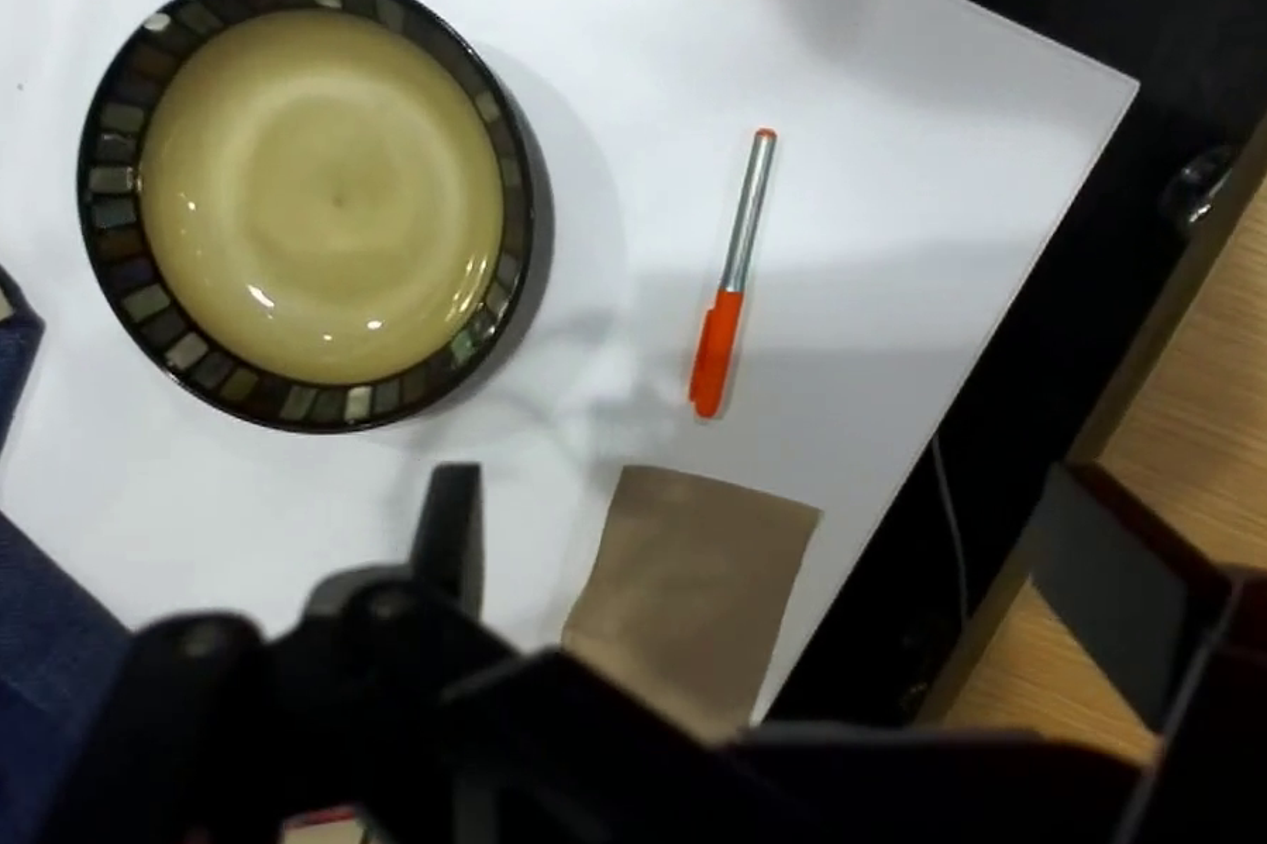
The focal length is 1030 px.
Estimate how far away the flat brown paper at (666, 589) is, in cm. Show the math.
Real size ≈ 10.6 cm
Edge pixels: (594, 564), (780, 630)
Size in pixels = √((780 − 594)² + (630 − 564)²) = 197 px
Distance = focal length × real size / size in pixels = 1030 × 10.6 / 197 = 55.4 cm
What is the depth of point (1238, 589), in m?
0.12
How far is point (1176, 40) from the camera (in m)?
1.18
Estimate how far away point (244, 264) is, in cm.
49.1
